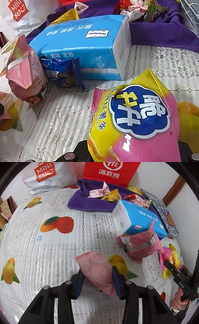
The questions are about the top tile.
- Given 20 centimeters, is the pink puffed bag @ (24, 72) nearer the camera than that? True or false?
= True
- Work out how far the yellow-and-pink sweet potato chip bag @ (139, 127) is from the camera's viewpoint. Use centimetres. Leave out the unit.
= 6.6
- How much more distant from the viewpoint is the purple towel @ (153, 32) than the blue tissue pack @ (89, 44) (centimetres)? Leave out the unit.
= 4.7
